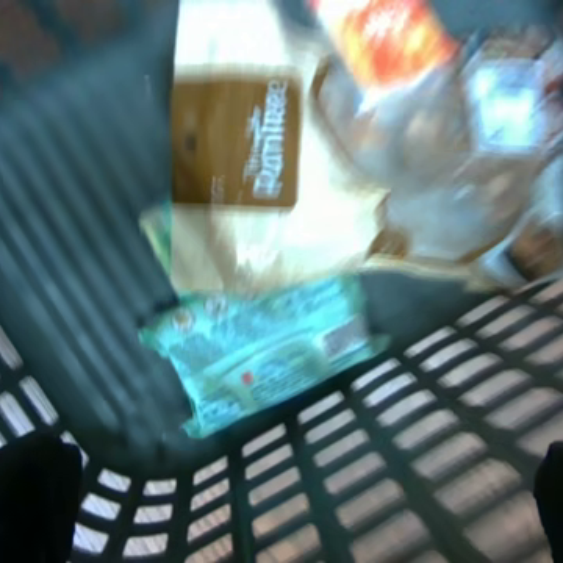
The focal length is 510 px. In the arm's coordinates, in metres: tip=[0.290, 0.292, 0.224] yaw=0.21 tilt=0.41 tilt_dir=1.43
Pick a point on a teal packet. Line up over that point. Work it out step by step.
Teal packet: pixel (252, 349)
Where the gripper would land: (254, 320)
Offset right in the picture ≈ 0.000 m
Offset up in the picture ≈ -0.016 m
Picture right, in the arm's axes = (cos(yaw), sin(yaw)) = (cos(0.21), sin(0.21)) = (0.978, 0.208)
Picture up, in the arm's axes = (-sin(yaw), cos(yaw)) = (-0.208, 0.978)
Move = offset right * picture right + offset up * picture up = 0.000 * (0.978, 0.208) + (-0.016) * (-0.208, 0.978) = (0.003, -0.016) m
Goal = tip + move = (0.290, 0.292) + (0.003, -0.016) = (0.293, 0.276) m
Length of the move = sqrt(0.003^2 + (-0.016)^2) = 0.016 m
Lined up before moving (within 0.02 m)? 0.016 < 0.02, so yes
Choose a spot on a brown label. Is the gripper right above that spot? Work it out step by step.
Brown label: pixel (235, 114)
Where the gripper would land: (254, 320)
Offset right in the picture ≈ -0.009 m
Offset up in the picture ≈ 0.104 m
Picture right, in the arm's axes = (cos(yaw), sin(yaw)) = (cos(0.21), sin(0.21)) = (0.978, 0.208)
Picture up, in the arm's axes = (-sin(yaw), cos(yaw)) = (-0.208, 0.978)
Move = offset right * picture right + offset up * picture up = -0.009 * (0.978, 0.208) + 0.104 * (-0.208, 0.978) = (-0.030, 0.100) m
Goal = tip + move = (0.290, 0.292) + (-0.030, 0.100) = (0.260, 0.392) m
Length of the move = sqrt((-0.030)^2 + 0.100^2) = 0.104 m
Lined up (within 0.02 m)? 0.104 >= 0.02, so no
